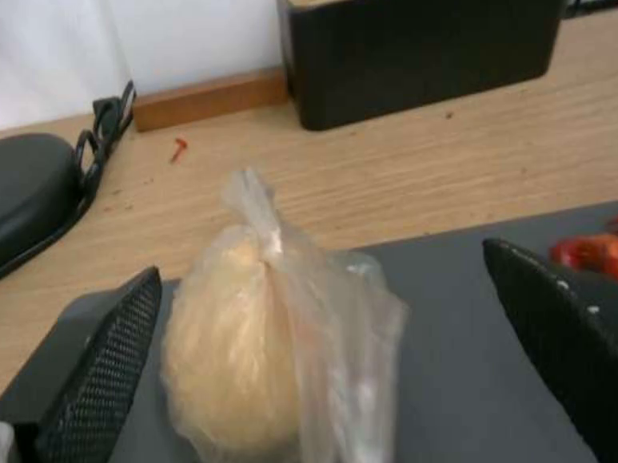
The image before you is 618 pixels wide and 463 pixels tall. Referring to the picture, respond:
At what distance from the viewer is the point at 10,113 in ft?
1.30

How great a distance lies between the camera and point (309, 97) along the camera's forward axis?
33.0cm

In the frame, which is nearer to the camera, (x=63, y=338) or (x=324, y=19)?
(x=63, y=338)

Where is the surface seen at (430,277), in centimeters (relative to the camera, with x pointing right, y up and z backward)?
(6.9, -2.0, -22.6)

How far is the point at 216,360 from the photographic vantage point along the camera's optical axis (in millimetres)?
138

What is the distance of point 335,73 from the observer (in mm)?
319

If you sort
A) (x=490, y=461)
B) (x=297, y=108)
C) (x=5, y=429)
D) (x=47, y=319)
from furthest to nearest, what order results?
(x=297, y=108) > (x=47, y=319) > (x=490, y=461) > (x=5, y=429)

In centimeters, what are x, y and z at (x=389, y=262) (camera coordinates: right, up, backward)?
(4.8, -1.4, -23.6)

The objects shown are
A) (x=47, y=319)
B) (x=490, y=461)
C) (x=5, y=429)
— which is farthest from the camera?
(x=47, y=319)

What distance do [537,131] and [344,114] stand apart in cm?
15.2

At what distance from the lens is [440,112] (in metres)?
0.35

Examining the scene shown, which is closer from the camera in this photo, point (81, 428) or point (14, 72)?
point (81, 428)

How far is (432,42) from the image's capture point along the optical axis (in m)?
0.32

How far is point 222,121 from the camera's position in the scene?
1.262ft

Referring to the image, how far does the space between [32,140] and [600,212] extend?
44.4 centimetres

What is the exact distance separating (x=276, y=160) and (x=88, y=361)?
260 mm

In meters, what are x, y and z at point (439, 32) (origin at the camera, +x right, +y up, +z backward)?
(0.104, 0.120, -0.317)

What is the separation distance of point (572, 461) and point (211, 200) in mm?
246

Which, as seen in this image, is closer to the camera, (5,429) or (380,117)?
(5,429)

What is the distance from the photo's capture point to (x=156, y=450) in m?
0.17

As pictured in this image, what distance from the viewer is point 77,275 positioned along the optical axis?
0.856ft

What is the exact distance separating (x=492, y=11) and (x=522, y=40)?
1.61 inches

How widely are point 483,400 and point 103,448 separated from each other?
154 mm
